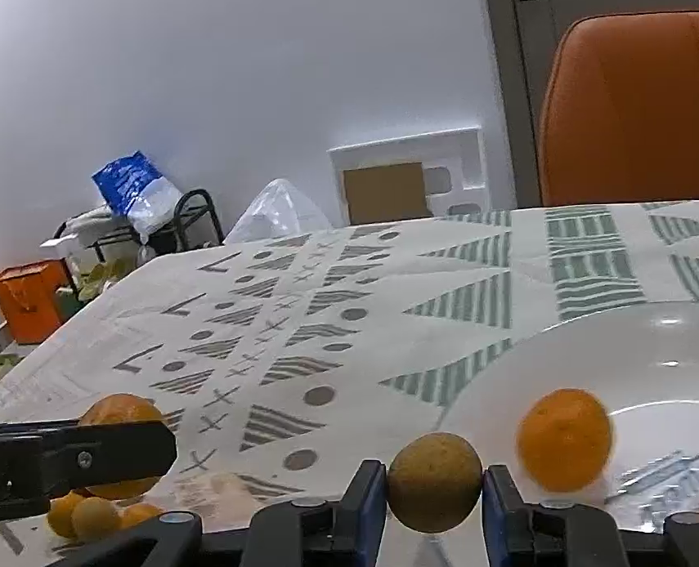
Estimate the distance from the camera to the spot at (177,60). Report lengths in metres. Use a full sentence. Relative to the camera, the spot at (177,60) sits at a depth of 1.9 meters.
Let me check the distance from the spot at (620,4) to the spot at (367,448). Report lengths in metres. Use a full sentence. The distance separating the spot at (620,4) and the spot at (367,448) is roughly 1.5 meters.
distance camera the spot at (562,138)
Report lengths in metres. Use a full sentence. The camera is separated from the spot at (562,138) by 0.7 meters.
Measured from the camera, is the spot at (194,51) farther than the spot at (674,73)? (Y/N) Y
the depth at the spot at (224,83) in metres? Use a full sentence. The z-distance from the camera to the spot at (224,83) is 1.9 meters.
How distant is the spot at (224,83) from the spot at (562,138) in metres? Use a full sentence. Measured in 3D, the distance from the spot at (562,138) to the spot at (224,83) is 1.5 meters.
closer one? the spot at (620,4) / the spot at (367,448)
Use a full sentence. Checking the spot at (620,4) against the spot at (367,448), the one with less depth is the spot at (367,448).
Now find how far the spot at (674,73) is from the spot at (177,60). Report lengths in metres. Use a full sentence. Taking depth into account, the spot at (177,60) and the spot at (674,73) are 1.6 meters apart.
